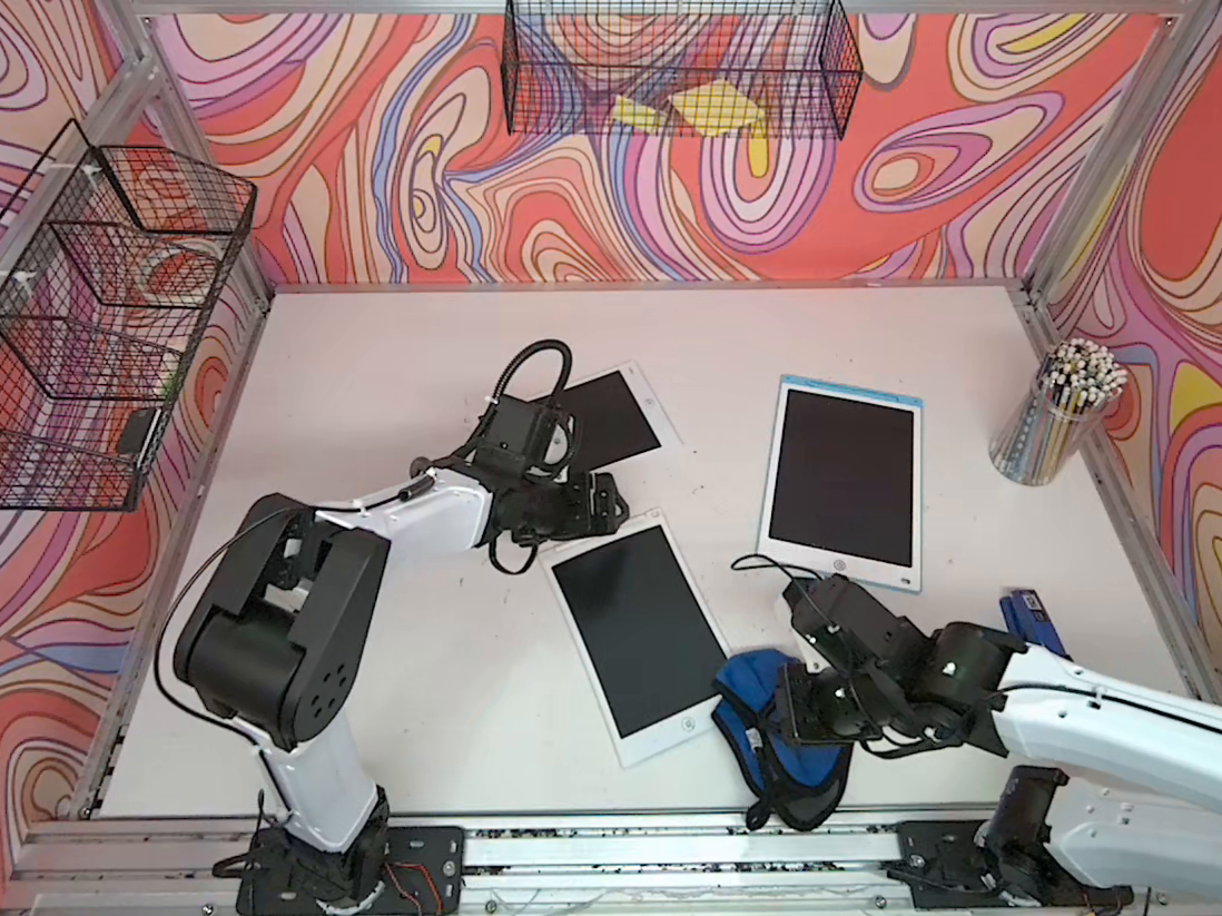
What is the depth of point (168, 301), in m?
0.832
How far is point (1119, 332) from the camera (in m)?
1.087
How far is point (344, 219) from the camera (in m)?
1.169
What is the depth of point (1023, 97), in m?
1.038
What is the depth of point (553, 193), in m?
1.146
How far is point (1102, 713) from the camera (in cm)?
52.0
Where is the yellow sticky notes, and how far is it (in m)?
(710, 106), 0.927 m
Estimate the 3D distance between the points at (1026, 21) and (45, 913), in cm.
136.9
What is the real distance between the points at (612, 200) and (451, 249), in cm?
25.4
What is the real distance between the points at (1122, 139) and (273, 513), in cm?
109.1
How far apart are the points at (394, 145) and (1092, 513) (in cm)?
100.4
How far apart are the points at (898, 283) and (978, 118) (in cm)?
28.7
